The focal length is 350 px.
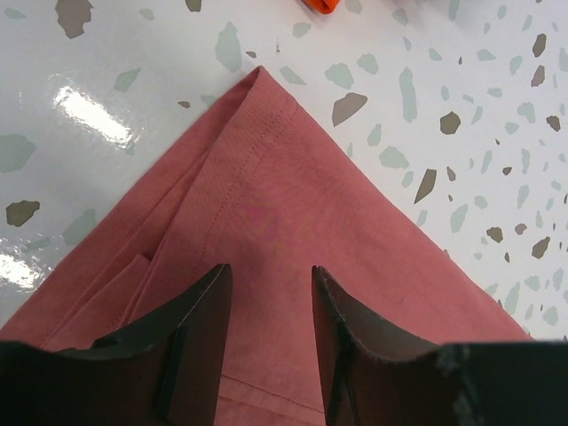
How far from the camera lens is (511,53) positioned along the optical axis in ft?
0.804

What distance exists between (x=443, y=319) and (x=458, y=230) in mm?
61

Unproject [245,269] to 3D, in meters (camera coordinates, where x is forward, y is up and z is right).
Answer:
(0.167, -0.026, -0.021)

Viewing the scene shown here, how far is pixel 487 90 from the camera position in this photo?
0.237 meters

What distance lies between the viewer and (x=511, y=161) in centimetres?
25.3

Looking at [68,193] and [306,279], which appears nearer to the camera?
[68,193]

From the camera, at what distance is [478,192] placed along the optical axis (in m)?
0.241

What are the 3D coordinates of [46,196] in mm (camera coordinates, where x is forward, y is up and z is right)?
(137, 8, -98)

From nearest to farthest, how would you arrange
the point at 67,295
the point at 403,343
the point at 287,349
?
the point at 403,343, the point at 67,295, the point at 287,349

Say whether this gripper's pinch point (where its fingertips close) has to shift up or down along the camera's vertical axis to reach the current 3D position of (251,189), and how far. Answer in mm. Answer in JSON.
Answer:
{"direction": "up", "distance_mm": 37}

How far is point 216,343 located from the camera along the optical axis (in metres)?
0.114

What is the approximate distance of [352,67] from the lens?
19.1 centimetres

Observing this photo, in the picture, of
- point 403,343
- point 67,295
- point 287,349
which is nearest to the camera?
point 403,343

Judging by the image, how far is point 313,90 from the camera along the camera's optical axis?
7.18 inches

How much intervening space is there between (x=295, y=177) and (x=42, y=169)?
109 millimetres

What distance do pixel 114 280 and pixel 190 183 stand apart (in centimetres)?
5.1

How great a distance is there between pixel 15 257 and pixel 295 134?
0.422 ft

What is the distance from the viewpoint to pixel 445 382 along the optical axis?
0.034 m

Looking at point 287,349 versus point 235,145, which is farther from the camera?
point 287,349

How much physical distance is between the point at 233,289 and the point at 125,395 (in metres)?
0.115

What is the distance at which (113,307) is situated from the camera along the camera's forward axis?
0.464ft

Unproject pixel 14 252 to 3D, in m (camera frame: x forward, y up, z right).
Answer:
(0.134, -0.014, -0.108)

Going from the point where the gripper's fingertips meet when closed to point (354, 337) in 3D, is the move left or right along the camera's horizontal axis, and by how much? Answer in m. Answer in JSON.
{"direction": "right", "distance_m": 0.022}

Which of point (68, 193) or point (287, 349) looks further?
point (287, 349)

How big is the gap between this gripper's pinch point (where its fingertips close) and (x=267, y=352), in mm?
54

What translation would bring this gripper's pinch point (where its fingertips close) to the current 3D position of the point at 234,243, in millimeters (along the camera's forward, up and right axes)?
(16, 11, -18)

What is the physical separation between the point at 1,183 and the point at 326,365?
0.137m
